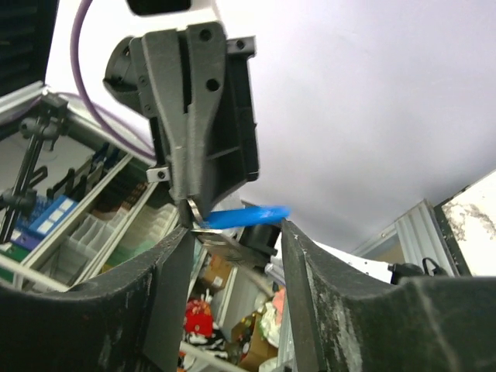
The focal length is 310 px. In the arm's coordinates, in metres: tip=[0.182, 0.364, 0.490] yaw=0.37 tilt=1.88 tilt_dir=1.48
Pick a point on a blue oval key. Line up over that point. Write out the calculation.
Blue oval key: at (252, 216)
Where the gripper would land: (237, 227)
Gap right in the picture ≈ 0.010 m
Gap up in the picture ≈ -0.003 m
Picture right, in the arm's axes = (cos(yaw), sin(yaw)) = (cos(0.37), sin(0.37)) = (0.932, 0.362)
Picture up, in the arm's axes = (-sin(yaw), cos(yaw)) = (-0.362, 0.932)
Move = gap right × picture right + gap up × picture up = 0.010 × (0.932, 0.362) + (-0.003) × (-0.362, 0.932) = (0.010, 0.001) m
Goal = tip + move = (0.182, 0.364) + (0.010, 0.001) = (0.192, 0.365) m
Distance to move = √(0.010² + 0.001²) = 0.010 m
Lined up before moving (within 0.02 m)? 0.010 < 0.02, so yes
